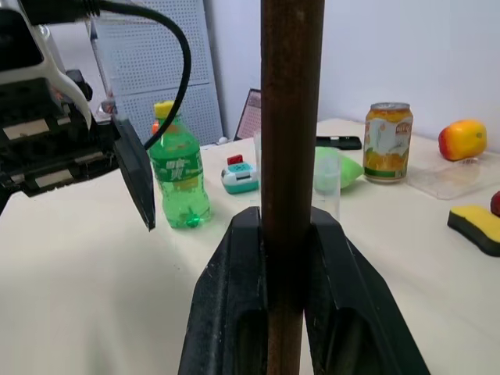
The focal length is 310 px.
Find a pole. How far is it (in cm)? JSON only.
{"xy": [292, 23], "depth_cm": 6.1}
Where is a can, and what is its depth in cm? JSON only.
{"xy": [389, 120], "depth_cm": 43.2}
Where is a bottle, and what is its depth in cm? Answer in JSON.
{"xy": [174, 155], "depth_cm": 36.5}
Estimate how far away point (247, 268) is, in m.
0.07
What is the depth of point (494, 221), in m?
0.32
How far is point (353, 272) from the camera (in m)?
0.06
